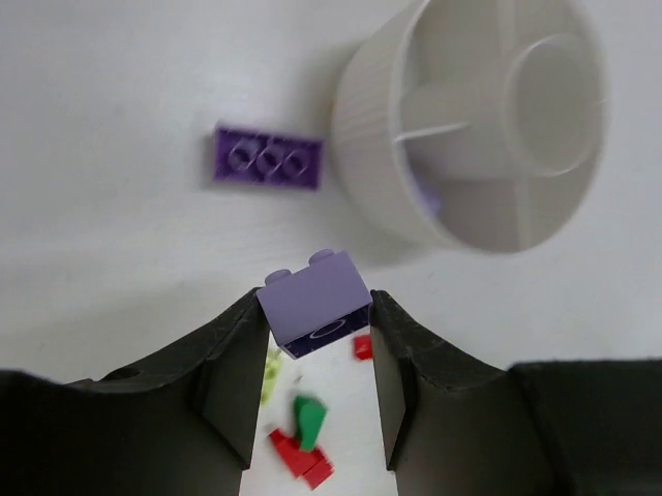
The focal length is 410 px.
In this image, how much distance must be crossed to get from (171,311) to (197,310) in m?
0.01

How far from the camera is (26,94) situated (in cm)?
19.5

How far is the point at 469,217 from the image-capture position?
0.26 meters

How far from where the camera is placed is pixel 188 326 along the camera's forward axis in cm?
24.4

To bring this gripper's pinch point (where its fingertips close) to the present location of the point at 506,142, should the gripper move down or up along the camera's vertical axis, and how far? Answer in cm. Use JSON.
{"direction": "up", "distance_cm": 6.8}

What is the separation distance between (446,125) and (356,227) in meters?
0.09

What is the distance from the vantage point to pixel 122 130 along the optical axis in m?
0.21

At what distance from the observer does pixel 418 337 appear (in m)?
0.10

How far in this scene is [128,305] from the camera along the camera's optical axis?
9.00 inches

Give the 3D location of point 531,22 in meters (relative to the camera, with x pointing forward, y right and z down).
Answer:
(0.229, 0.113, -0.133)

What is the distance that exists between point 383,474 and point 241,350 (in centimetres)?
26.8

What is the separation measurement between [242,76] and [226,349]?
18.9cm

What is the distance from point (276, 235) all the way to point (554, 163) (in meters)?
0.16

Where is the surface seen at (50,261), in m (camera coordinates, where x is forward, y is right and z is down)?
(0.210, -0.149, 0.004)

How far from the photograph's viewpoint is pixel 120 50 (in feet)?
0.68

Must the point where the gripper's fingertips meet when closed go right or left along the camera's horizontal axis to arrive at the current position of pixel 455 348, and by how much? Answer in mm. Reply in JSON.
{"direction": "right", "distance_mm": 33}

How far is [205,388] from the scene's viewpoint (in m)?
0.08

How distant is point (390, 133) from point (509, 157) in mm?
58

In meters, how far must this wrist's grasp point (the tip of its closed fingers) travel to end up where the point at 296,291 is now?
0.02

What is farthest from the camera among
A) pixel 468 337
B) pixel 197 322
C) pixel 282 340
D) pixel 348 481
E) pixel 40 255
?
pixel 468 337

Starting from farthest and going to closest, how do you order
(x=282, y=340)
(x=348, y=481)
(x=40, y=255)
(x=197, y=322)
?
(x=348, y=481) > (x=197, y=322) > (x=40, y=255) > (x=282, y=340)

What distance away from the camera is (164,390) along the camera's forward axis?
0.06 meters

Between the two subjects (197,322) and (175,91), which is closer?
(175,91)

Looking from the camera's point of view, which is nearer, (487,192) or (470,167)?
(470,167)

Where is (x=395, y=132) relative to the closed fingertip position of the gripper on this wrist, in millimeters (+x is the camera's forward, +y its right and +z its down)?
(36, 34, -72)

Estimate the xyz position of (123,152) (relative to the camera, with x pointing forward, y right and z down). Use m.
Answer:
(0.215, -0.113, -0.054)

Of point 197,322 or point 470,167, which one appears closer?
point 470,167
